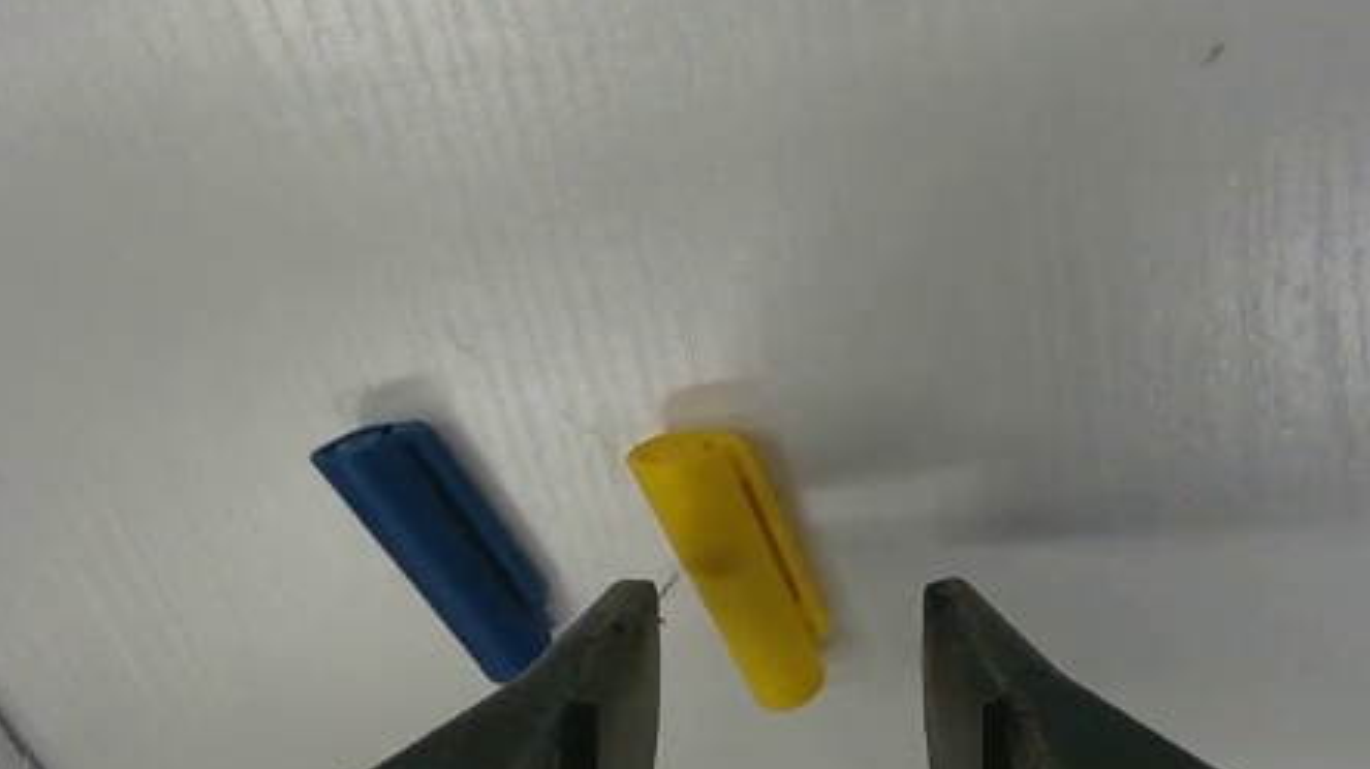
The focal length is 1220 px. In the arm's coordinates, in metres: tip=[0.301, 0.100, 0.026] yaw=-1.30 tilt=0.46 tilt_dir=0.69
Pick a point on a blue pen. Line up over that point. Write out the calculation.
Blue pen: pixel (401, 482)
Where the gripper would land: (808, 552)
Error right in the image ~ -0.054 m
Error up in the image ~ 0.009 m
Image right, in the arm's axes = (cos(yaw), sin(yaw)) = (cos(-1.30), sin(-1.30)) = (0.267, -0.964)
Image up, in the arm's axes = (-sin(yaw), cos(yaw)) = (0.964, 0.267)
Move = error right * image right + error up * image up = -0.054 * (0.267, -0.964) + 0.009 * (0.964, 0.267) = (-0.006, 0.054) m
New position = tip + move = (0.301, 0.100) + (-0.006, 0.054) = (0.295, 0.154) m
Distance to move = sqrt((-0.006)**2 + 0.054**2) = 0.054 m
Lined up before the move (within 0.02 m)? 0.054 >= 0.02, so no
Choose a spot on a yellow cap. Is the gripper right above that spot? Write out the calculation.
Yellow cap: pixel (705, 488)
Where the gripper would land: (808, 552)
Error right in the image ~ -0.013 m
Error up in the image ~ 0.011 m
Image right, in the arm's axes = (cos(yaw), sin(yaw)) = (cos(-1.30), sin(-1.30)) = (0.267, -0.964)
Image up, in the arm's axes = (-sin(yaw), cos(yaw)) = (0.964, 0.267)
Move = error right * image right + error up * image up = -0.013 * (0.267, -0.964) + 0.011 * (0.964, 0.267) = (0.007, 0.015) m
New position = tip + move = (0.301, 0.100) + (0.007, 0.015) = (0.308, 0.115) m
Distance to move = sqrt(0.007**2 + 0.015**2) = 0.017 m
Lined up (within 0.02 m)? 0.017 < 0.02, so yes
